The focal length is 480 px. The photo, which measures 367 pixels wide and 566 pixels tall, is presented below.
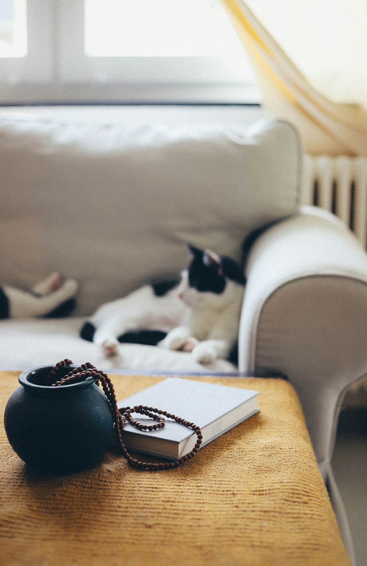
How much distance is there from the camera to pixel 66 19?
1.94m

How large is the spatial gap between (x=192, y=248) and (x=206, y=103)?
0.89 meters

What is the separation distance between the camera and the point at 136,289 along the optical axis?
136cm

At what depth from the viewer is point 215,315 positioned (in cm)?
126

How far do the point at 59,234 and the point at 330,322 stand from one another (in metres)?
0.83

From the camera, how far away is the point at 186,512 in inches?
18.0

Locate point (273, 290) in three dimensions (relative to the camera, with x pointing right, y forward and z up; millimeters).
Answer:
(161, 858, -13)

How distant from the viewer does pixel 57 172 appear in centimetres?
137

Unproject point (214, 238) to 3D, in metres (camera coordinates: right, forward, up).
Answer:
(0.09, 1.38, 0.13)

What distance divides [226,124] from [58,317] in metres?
1.00

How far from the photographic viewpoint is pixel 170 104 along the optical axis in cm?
190

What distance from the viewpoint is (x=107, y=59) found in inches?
76.7

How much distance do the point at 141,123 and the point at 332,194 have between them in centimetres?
74

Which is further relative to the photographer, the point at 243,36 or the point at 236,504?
the point at 243,36

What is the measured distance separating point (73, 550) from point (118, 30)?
6.60 ft

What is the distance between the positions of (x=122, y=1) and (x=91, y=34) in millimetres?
185

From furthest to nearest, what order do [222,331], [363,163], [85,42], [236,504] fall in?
[85,42]
[363,163]
[222,331]
[236,504]

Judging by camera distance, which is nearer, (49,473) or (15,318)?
(49,473)

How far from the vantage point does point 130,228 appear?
1362mm

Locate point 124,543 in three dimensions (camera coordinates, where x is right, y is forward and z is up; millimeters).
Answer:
(-51, 414, -225)

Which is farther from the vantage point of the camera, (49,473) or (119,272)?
(119,272)

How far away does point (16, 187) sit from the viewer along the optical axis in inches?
54.2

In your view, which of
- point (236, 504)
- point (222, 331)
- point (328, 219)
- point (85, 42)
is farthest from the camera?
point (85, 42)
